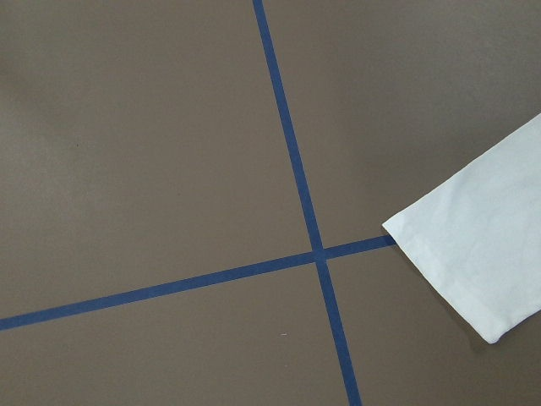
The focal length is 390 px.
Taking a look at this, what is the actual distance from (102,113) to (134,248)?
0.145 meters

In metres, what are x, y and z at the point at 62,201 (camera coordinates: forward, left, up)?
(0.379, 0.201, 0.003)

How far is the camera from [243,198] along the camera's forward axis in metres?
0.370

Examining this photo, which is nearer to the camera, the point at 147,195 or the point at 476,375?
the point at 476,375

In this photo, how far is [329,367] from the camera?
33.0cm

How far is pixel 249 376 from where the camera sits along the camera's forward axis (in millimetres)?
332

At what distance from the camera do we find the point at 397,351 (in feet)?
1.083

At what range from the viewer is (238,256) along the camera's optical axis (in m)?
0.357

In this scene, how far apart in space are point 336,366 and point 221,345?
9.8cm

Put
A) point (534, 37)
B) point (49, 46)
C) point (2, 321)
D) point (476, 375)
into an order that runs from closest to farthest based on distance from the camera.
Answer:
point (476, 375), point (2, 321), point (534, 37), point (49, 46)

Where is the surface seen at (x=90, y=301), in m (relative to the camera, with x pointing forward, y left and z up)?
(0.354, 0.163, -0.087)

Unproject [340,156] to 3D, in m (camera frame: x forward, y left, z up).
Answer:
(0.375, -0.066, 0.046)

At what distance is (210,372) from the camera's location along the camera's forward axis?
0.334m

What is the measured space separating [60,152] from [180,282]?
181 mm

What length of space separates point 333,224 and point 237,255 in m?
0.092

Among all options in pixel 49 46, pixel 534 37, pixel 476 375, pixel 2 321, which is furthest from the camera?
pixel 49 46

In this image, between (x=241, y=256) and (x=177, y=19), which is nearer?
(x=241, y=256)

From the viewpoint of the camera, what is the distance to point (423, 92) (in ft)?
1.267

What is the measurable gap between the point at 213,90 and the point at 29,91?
0.196 meters

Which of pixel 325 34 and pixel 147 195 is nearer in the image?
pixel 147 195

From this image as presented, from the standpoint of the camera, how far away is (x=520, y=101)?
0.378 meters

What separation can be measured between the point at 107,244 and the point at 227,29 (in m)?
0.251

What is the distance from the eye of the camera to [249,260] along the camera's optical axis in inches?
14.00
